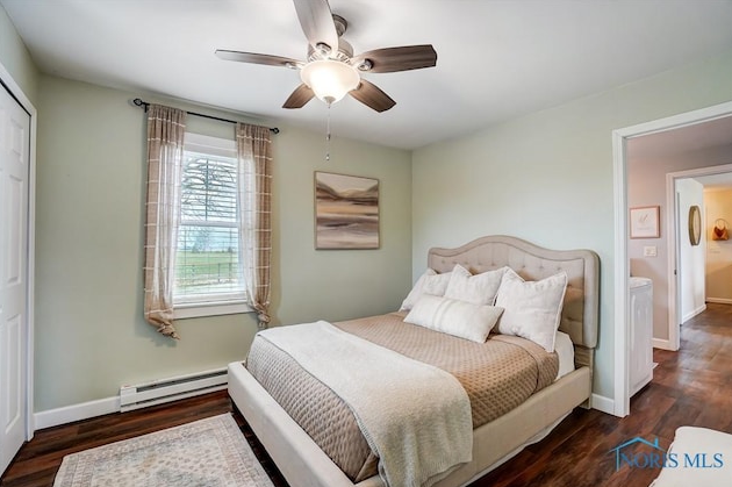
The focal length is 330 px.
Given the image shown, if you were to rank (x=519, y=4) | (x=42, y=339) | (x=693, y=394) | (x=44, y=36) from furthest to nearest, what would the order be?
(x=693, y=394)
(x=42, y=339)
(x=44, y=36)
(x=519, y=4)

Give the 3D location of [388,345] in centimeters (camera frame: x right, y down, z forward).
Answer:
(16, 70, 224)

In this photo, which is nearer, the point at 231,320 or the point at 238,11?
the point at 238,11

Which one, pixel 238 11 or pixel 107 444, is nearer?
pixel 238 11

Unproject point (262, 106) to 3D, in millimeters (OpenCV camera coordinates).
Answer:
(-915, -1207, 2917)

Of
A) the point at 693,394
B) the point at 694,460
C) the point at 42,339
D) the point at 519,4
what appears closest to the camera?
the point at 694,460

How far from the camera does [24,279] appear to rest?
2144mm

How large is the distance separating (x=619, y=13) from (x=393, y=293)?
3196 mm

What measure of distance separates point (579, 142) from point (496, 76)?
0.98 m

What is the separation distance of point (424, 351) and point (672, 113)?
2.36 metres

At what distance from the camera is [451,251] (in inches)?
146

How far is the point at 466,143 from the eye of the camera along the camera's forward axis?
3625 millimetres

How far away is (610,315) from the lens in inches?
100

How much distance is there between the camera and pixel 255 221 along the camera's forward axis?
121 inches

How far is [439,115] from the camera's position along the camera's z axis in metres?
3.11

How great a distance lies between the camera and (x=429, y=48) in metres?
1.56

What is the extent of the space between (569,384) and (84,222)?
374 centimetres

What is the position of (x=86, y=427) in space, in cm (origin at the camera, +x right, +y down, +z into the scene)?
(-197, 130, 233)

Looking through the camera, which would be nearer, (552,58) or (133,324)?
(552,58)

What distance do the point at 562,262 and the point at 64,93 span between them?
13.3 ft

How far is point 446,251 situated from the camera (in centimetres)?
377

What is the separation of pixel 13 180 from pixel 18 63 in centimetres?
68

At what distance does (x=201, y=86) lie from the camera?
2.56m
